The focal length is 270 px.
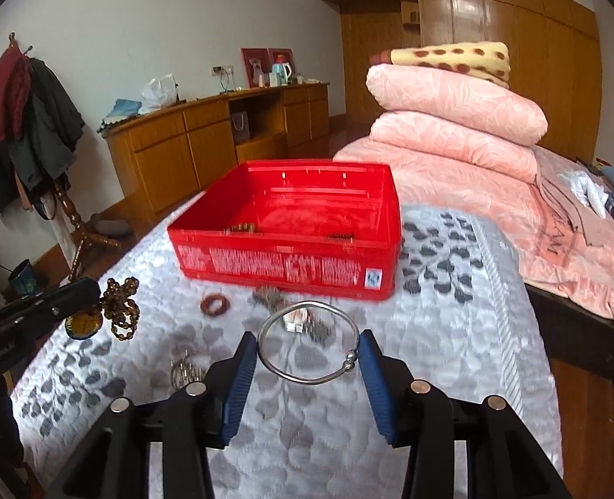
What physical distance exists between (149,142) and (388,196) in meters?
1.51

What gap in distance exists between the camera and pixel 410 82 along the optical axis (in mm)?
729

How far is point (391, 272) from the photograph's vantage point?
0.24 m

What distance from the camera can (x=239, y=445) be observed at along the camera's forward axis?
0.496ft

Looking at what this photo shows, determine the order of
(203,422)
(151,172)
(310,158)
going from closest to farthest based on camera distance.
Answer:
(203,422) → (151,172) → (310,158)

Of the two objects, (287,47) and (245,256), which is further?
(287,47)

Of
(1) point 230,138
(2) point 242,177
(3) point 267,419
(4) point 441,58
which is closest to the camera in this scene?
(3) point 267,419

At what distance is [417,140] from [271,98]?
5.776 ft

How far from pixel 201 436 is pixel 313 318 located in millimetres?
193

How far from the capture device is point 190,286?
0.973 feet

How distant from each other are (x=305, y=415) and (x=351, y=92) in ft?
14.42

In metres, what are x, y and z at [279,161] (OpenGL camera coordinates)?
(-0.047, 0.148, -0.435)

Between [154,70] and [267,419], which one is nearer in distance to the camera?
[267,419]

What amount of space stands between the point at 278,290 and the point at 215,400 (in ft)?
0.62

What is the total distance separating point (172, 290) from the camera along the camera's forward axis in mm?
291

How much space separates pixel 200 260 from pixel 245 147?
6.083 ft

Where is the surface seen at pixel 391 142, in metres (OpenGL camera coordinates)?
(0.306, 0.395, -0.896)

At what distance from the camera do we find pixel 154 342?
229 mm

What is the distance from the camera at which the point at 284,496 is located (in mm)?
119

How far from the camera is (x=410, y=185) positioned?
71.4cm

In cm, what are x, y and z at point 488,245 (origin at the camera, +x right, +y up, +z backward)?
(26.1, 1.0, -32.3)

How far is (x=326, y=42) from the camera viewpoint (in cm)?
296.1

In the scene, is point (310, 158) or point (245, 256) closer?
point (245, 256)
